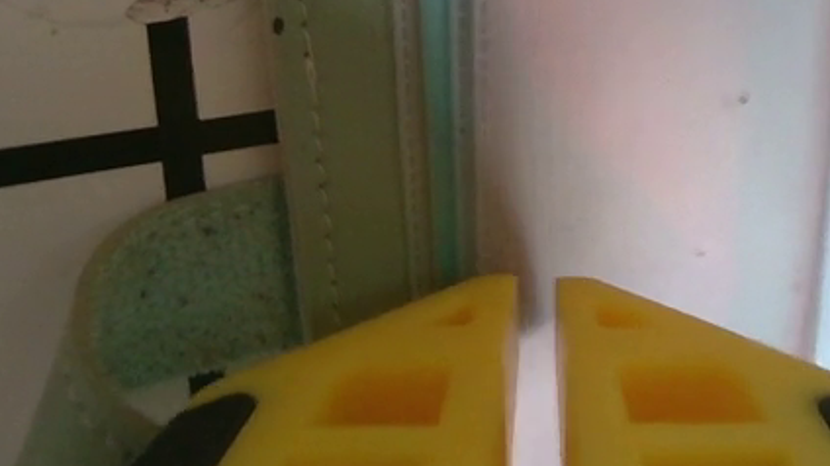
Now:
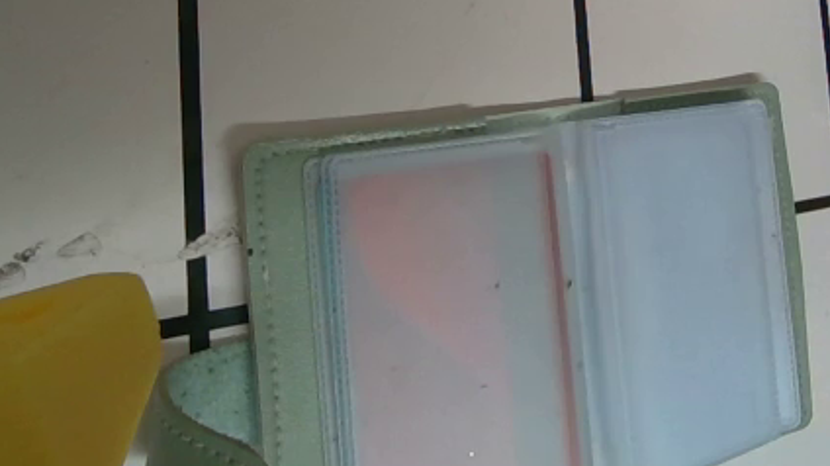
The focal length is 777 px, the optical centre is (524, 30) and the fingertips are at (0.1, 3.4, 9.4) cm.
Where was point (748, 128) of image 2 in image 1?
out of view
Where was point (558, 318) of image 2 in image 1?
[820, 155]
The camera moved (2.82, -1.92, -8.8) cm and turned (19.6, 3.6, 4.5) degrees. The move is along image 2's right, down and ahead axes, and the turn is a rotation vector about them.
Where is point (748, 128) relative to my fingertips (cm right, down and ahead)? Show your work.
Same point in image 1: out of view, so can't triangulate
Estimated depth ~ 23.0 cm
Right of the camera = (x - centre x) * depth / focal length = (748 - 524) * 23.0 / 777 = 6.6 cm
Down from the camera = (y - centre y) * depth / focal length = (128 - 30) * 23.0 / 777 = 2.9 cm
Offset = (right, down, depth) - fingertips = (6.6, 2.9, 23.0) - (0.1, 3.4, 9.4) = (6.5, -0.5, 13.6) cm
Between the fingers? no
